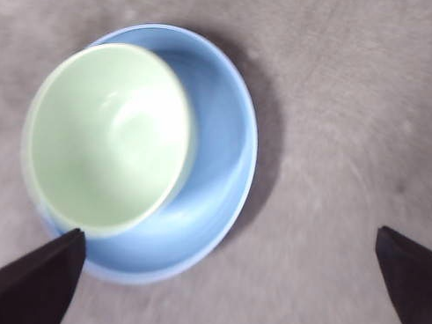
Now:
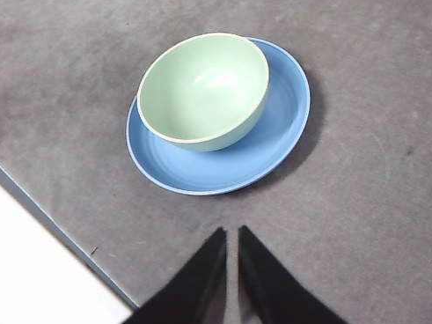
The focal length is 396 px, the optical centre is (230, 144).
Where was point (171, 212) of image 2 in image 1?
[116, 283]
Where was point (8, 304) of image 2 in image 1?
out of view
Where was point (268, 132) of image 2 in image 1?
[213, 169]
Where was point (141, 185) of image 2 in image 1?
hidden
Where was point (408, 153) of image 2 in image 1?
[398, 191]
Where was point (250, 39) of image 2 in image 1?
[167, 20]
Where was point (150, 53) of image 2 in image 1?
[48, 49]
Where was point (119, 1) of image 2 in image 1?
out of view
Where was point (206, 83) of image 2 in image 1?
[122, 100]
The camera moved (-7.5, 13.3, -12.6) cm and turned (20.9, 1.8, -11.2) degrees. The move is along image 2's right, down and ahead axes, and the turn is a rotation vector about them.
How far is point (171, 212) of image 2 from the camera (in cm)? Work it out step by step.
Same point in image 1: (116, 283)
Lens distortion: small
Without the rotation = (116, 283) rotated by (-20.9, -1.8, 11.2) degrees = (28, 445)
Disparity in y = 445 - 212 = 233 px
Pixels from centre = 445 - 144 = 301 px
Depth = (focal length · move down - pixels from centre · move ahead) / disparity = (396 · 13.3 - 301 · (-12.6)) / 233 = (5266.8 - (-3792.6)) / 233 = 9059.4 / 233 = 38.9 cm
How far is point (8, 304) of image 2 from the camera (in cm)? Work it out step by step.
Same point in image 1: out of view, so can't triangulate
Depth by eye ≈ 38.6 cm
